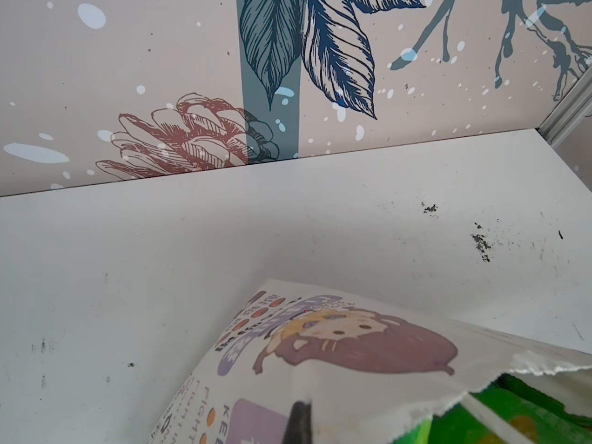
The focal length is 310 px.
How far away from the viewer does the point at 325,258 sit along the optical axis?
1.446 feet

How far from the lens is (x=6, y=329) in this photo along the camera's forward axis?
358 millimetres

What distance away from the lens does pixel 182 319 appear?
379mm

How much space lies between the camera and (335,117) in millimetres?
529

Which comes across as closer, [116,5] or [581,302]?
[116,5]

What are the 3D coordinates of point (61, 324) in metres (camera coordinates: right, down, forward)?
(-0.268, 0.110, 0.365)

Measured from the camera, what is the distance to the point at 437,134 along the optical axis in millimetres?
621

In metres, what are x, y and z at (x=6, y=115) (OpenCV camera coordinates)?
(-0.345, -0.118, 0.395)

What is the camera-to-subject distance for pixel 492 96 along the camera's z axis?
1.915 ft

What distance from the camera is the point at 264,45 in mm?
417

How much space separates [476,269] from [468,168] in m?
0.203

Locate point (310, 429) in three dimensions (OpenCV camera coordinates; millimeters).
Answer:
(4, 50, 78)

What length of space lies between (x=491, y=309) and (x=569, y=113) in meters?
0.473

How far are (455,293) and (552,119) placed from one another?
0.497m

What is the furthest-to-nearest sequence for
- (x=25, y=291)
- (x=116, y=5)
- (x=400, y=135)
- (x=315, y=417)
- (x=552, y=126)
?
(x=552, y=126) > (x=400, y=135) > (x=25, y=291) > (x=116, y=5) > (x=315, y=417)

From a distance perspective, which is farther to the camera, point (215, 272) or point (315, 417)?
point (215, 272)

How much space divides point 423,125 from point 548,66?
9.25 inches

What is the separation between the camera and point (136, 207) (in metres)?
0.462

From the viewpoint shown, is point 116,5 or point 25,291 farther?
point 25,291

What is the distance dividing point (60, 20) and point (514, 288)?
0.635m

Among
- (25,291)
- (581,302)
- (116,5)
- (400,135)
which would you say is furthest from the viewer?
(400,135)

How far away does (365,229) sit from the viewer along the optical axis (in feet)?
1.559

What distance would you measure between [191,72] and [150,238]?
0.211 meters
